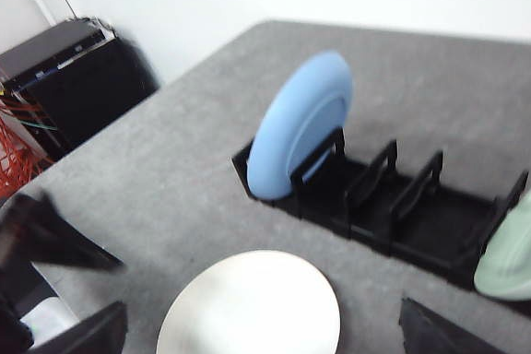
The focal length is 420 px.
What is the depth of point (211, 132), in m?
0.767
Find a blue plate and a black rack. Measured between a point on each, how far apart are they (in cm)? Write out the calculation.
Blue plate: pixel (310, 106), depth ≈ 45.1 cm
Black rack: pixel (417, 219), depth ≈ 49.2 cm
Difference in the image plane ≈ 17.9 cm
Depth difference = 49.2 − 45.1 = 4.1 cm
Distance = √(difference in the image plane² + depth difference²) = √(17.9² + 4.1²) = 18.4 cm
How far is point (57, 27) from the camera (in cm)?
170.3
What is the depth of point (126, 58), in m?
1.640
